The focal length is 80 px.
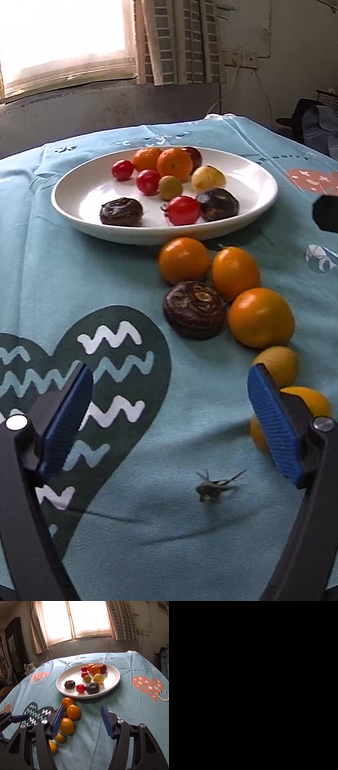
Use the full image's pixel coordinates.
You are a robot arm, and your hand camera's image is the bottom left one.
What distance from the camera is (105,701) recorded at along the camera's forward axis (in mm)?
223

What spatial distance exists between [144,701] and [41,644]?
4.605 feet

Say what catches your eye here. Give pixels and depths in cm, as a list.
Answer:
- tablecloth (134, 672): 30.5 cm

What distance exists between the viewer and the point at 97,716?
0.626 feet

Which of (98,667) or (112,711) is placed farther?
(98,667)

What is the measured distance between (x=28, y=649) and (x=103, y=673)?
1.684 metres

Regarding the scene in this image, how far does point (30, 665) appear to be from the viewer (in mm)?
936

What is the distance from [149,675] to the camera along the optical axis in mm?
264

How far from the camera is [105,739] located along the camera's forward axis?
136 millimetres

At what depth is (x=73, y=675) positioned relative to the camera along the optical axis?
382 millimetres

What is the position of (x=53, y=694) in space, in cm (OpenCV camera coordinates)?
(-12.2, 3.7, 29.7)

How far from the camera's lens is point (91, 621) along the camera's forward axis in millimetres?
840

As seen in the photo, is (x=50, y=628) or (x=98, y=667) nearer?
(x=98, y=667)

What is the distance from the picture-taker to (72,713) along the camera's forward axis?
0.611 ft

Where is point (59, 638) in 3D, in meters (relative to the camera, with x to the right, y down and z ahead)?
(-0.402, -0.756, 1.092)

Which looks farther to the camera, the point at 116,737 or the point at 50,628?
the point at 50,628

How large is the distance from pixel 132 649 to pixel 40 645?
140.1 centimetres

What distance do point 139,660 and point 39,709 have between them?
1.875 ft
